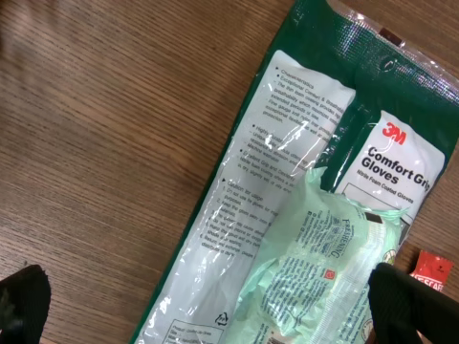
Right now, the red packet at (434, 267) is 183 millimeters from the gripper tips.
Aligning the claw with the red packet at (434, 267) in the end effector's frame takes 146 millimeters to the right and 72 millimeters down.
